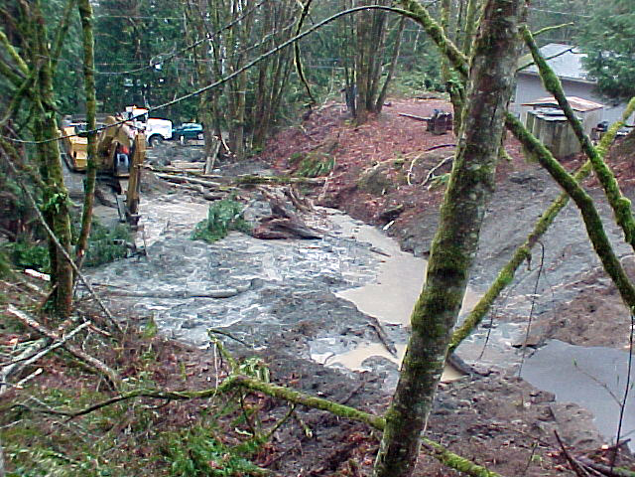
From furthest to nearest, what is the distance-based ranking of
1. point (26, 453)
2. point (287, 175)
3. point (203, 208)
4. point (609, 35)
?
point (287, 175) > point (203, 208) > point (609, 35) > point (26, 453)

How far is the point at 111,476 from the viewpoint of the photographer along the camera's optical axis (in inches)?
167

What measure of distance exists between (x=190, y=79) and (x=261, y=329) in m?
20.9

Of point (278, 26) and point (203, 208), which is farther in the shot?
point (278, 26)

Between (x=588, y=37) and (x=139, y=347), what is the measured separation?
1324 cm

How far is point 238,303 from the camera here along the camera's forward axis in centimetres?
1096

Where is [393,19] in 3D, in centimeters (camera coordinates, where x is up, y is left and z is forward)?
(778, -270, 2372)

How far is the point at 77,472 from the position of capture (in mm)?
4051

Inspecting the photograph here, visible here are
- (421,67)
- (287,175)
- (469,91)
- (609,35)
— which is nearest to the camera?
(469,91)

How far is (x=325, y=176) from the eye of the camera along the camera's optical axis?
2061 cm

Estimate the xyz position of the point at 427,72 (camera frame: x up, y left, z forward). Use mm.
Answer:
(7751, -5113, 31094)

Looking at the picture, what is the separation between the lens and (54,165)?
23.1ft

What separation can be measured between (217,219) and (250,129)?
36.7ft

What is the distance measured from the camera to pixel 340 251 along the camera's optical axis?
47.3 feet

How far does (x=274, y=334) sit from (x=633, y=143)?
10246mm

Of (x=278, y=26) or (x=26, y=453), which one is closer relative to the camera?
(x=26, y=453)

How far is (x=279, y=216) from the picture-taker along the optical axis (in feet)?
52.4

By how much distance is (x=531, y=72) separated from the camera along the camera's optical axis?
2448cm

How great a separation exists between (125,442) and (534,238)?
328 centimetres

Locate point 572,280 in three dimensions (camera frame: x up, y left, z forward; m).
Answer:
(-0.70, -4.26, 11.12)

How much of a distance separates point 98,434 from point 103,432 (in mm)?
76

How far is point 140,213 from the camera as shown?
17.1 meters
